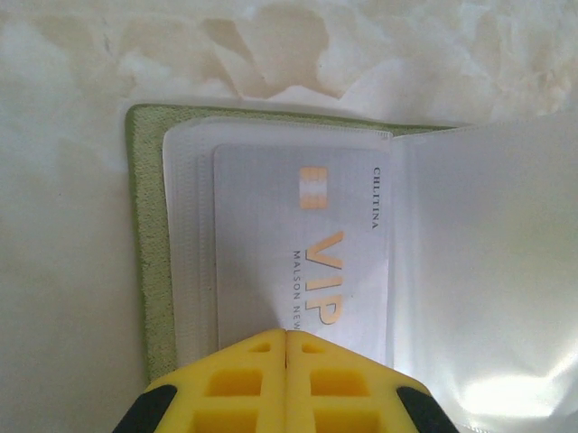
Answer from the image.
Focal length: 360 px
i need the depth for the point at [113, 299]
Tell me briefly.
Roughly 8.3 centimeters from the viewpoint.

What's the distance from my viewpoint to the point at [312, 266]? Tell me briefly.
Depth: 9.8 centimeters.

Farther one, the point at [330, 59] or the point at [210, 134]? Answer in a sentence.
That's the point at [330, 59].

Need the farther of the point at [418, 357] and the point at [209, 23] from the camera. Tell me briefly.
Probably the point at [418, 357].

I'd like the distance from the camera to the point at [184, 285]. Answer in a sentence.
It's roughly 8.8 centimeters from the lens.

How far is it from the point at [210, 134] over to the point at [184, 285]? Tell me briefly.
Somewhere around 3.8 centimeters.

